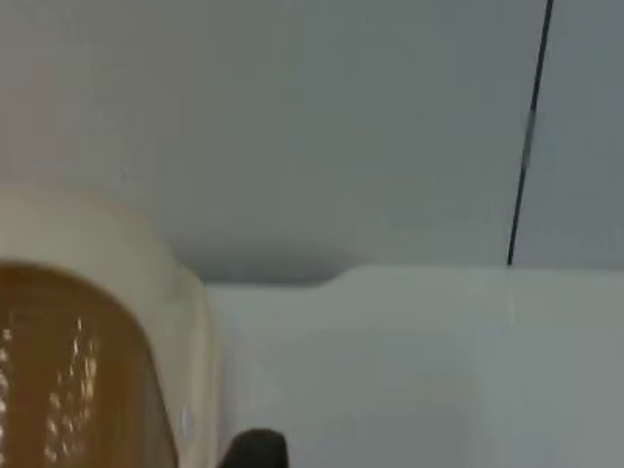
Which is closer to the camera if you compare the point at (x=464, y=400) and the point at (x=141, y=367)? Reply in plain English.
Of the point at (x=141, y=367) and the point at (x=464, y=400), the one nearer the lens is the point at (x=141, y=367).
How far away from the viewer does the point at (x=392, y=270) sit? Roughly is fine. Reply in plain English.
In camera coordinates, the point at (x=392, y=270) has a depth of 743 mm.
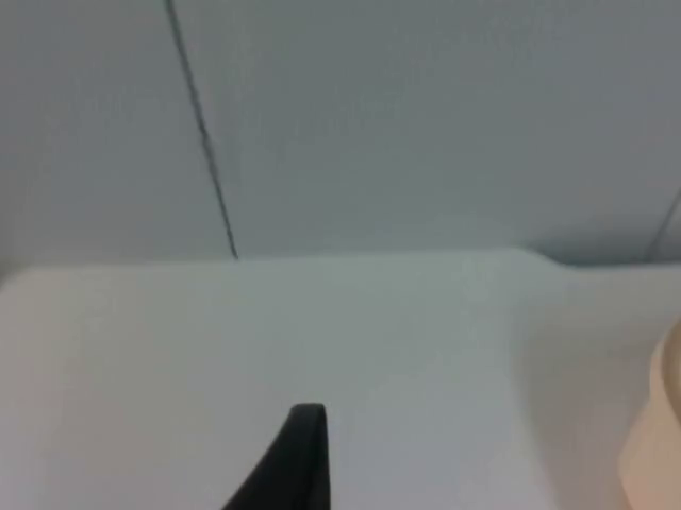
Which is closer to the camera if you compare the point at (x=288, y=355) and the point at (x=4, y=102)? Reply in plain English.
Of the point at (x=4, y=102) and the point at (x=288, y=355), the one nearer the lens is the point at (x=4, y=102).
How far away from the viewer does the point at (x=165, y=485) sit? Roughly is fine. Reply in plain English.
In camera coordinates, the point at (x=165, y=485) has a depth of 487 mm.
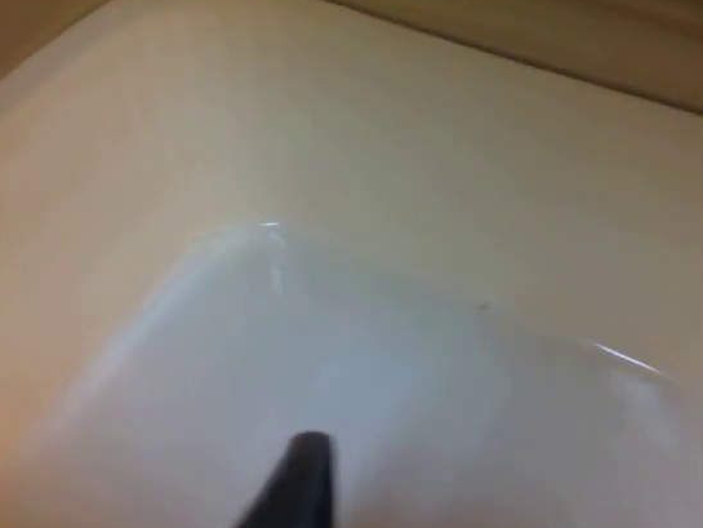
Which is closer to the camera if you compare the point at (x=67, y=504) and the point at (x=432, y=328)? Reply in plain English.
Of the point at (x=432, y=328) and the point at (x=67, y=504), the one nearer the lens is the point at (x=67, y=504).
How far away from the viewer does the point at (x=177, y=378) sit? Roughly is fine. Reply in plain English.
In camera coordinates, the point at (x=177, y=378) has a depth of 331 mm.
